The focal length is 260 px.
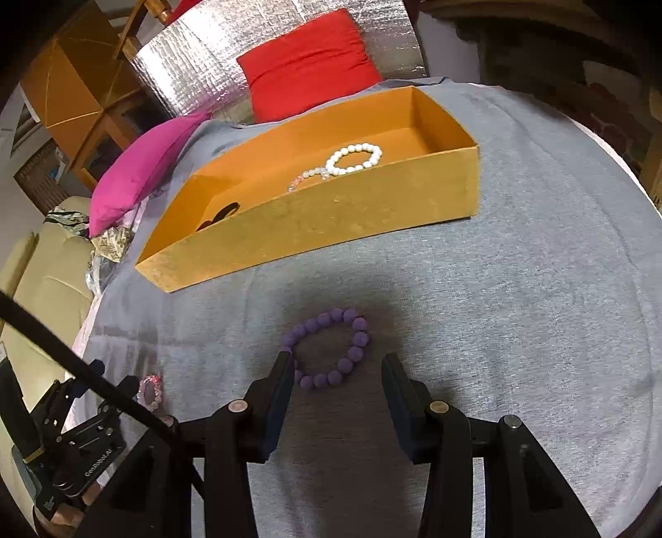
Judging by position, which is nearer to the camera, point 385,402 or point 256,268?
point 385,402

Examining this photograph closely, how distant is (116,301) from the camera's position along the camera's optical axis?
369mm

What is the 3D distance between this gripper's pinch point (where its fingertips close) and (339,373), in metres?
0.02

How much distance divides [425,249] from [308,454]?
6.32 inches

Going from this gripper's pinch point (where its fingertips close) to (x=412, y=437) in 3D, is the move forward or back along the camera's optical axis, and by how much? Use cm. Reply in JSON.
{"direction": "back", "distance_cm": 6.3}

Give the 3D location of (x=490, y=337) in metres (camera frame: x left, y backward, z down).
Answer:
(-0.092, -0.129, 0.027)

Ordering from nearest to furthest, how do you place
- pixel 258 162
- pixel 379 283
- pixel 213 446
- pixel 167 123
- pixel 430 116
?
pixel 213 446 → pixel 379 283 → pixel 430 116 → pixel 258 162 → pixel 167 123

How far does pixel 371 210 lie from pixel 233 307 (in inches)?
5.72

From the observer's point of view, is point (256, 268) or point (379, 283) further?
point (256, 268)

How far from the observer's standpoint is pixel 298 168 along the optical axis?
0.31 m

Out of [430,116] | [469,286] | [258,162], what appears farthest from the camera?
[258,162]

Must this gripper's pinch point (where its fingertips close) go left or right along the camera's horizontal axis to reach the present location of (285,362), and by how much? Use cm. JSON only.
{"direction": "left", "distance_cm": 2.3}

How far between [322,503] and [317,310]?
0.13 m

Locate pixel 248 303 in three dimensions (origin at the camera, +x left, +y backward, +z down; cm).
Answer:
(7.6, -21.3, 1.0)

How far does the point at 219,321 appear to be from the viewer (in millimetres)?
217

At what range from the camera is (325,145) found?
0.31 metres

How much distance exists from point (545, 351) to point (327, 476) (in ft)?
0.49

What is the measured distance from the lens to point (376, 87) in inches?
18.64

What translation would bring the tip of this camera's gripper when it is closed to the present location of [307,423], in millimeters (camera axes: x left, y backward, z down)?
(18, -13, 45)

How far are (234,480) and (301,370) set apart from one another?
0.382 ft

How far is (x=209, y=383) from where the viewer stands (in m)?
0.18

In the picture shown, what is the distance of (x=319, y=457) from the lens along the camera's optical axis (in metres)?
0.13

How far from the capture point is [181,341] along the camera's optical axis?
227 millimetres

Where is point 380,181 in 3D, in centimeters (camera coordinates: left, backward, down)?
(-2.9, -15.3, -7.2)

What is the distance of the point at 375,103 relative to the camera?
0.837 ft

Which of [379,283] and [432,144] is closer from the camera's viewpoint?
[379,283]

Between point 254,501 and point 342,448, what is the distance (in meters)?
0.08
